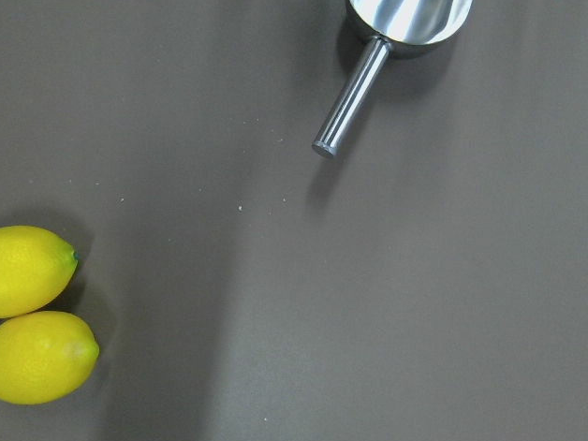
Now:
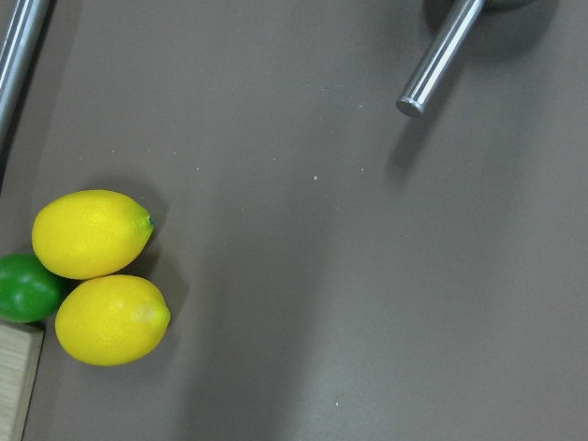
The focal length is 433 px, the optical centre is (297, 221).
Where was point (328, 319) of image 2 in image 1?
[255, 341]
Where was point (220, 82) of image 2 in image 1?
[143, 113]
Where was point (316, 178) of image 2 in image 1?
[240, 208]
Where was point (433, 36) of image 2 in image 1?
[345, 78]
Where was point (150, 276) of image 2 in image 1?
[76, 309]
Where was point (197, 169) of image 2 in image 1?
[121, 199]
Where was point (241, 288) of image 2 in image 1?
[170, 316]
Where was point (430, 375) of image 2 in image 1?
[349, 386]
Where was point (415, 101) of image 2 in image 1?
[328, 145]
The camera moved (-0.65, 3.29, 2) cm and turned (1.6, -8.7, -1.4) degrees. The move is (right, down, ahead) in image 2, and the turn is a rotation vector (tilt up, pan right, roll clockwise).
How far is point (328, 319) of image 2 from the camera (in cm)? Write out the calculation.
In image 1: (255, 341)
Lens distortion: small
Without the rotation = (255, 341) rotated by (-1.6, 8.7, 1.4) degrees = (318, 353)
Parallax in y = 353 - 319 = 34 px
Pixels from centre = 353 - 221 = 132 px
Depth = (focal length · move down - pixels from centre · move ahead) / parallax = (433 · 3.29 - 132 · 2) / 34 = (1424.57 - 264) / 34 = 1160.57 / 34 = 34.1 cm
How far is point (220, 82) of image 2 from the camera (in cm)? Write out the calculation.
In image 1: (143, 113)
Lens distortion: small
Without the rotation = (143, 113) rotated by (-1.6, 8.7, 1.4) degrees = (217, 127)
Parallax in y = 127 - 82 = 45 px
Pixels from centre = 127 - 221 = -94 px
Depth = (focal length · move down - pixels from centre · move ahead) / parallax = (433 · 3.29 - (-94) · 2) / 45 = (1424.57 - (-188)) / 45 = 1612.57 / 45 = 35.8 cm
